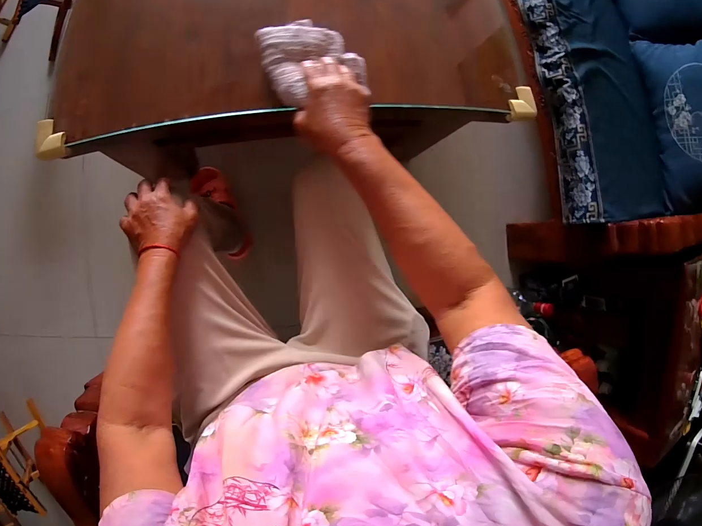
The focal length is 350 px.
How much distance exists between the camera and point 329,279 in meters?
0.470

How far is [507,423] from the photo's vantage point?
0.216m

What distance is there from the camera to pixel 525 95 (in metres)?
0.490

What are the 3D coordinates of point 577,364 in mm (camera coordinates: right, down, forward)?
(359, 168, 451)

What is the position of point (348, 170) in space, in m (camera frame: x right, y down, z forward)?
(-0.002, -0.095, 0.349)

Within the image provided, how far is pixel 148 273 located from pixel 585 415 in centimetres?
43.2

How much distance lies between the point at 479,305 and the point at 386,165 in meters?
0.168

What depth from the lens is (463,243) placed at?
1.073 feet

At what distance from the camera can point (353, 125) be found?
0.351m

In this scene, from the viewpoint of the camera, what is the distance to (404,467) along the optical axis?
22.0cm

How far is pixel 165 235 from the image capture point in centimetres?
37.2

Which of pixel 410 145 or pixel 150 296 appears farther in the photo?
pixel 410 145

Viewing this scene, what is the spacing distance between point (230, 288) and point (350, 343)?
18.1 cm

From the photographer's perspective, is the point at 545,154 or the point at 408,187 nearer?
the point at 408,187

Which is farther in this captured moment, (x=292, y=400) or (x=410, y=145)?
(x=410, y=145)

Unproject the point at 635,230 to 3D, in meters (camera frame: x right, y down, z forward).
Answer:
(0.644, -0.061, 0.589)

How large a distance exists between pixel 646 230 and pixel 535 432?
0.666 metres

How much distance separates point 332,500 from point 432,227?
0.257m

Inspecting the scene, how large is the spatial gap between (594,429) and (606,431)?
0.011m

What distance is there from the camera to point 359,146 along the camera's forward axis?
0.346 metres

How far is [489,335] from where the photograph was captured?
0.277 metres
